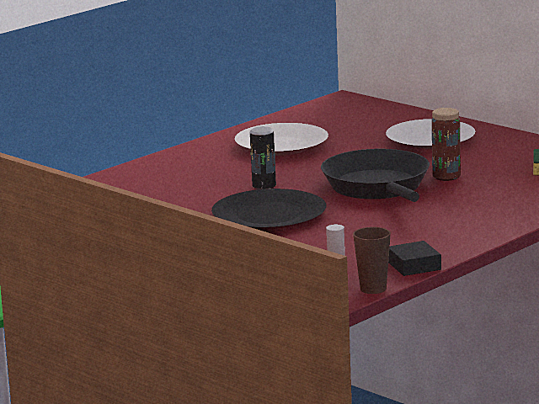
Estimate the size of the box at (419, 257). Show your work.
Physical size: about 10.7 cm
Endpoints: (388, 262), (440, 254)
Size in the image = sqrt((440 - 388)^2 + (262 - 254)^2) = 53 px
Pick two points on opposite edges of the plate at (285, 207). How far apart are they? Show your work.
Physical size: about 24.2 cm
Endpoints: (212, 207), (325, 207)
Size in the image = 325 - 212 = 113 px
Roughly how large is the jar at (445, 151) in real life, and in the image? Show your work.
Physical size: about 16.0 cm
Endpoints: (445, 108), (446, 180)
Size in the image = sqrt((446 - 445)^2 + (180 - 108)^2) = 72 px
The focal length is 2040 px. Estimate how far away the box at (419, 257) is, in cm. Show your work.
Depth = focal length * physical size / size in the image = 2040 * 10.7 / 53 = 411.8 cm
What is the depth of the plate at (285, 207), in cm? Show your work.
Depth = focal length * physical size / size in the image = 2040 * 24.2 / 113 = 436.9 cm
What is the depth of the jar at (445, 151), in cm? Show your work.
Depth = focal length * physical size / size in the image = 2040 * 16.0 / 72 = 453.3 cm
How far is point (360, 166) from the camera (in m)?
4.588
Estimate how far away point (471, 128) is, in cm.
480.1
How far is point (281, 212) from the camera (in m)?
4.345
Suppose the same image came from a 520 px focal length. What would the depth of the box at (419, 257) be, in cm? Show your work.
Depth = focal length * physical size / size in the image = 520 * 10.7 / 53 = 105.0 cm
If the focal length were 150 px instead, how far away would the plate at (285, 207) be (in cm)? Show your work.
Depth = focal length * physical size / size in the image = 150 * 24.2 / 113 = 32.1 cm
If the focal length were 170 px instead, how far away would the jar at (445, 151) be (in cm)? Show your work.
Depth = focal length * physical size / size in the image = 170 * 16.0 / 72 = 37.8 cm
